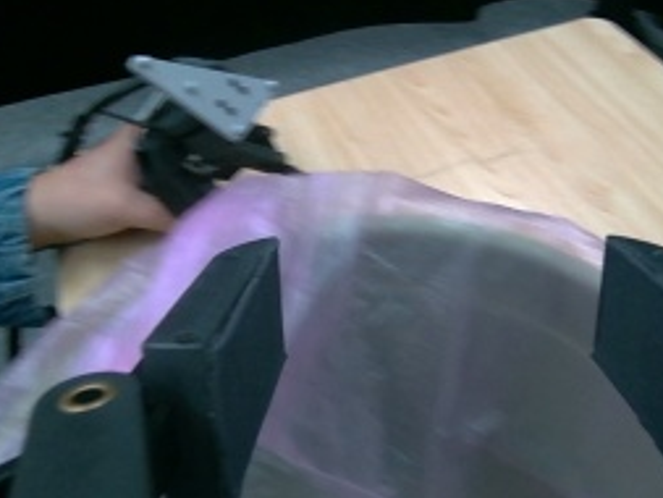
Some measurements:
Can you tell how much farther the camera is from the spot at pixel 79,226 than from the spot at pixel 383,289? 23.4 centimeters
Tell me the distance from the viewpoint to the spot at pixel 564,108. 51.5 centimeters
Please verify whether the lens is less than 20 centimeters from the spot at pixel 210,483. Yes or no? yes
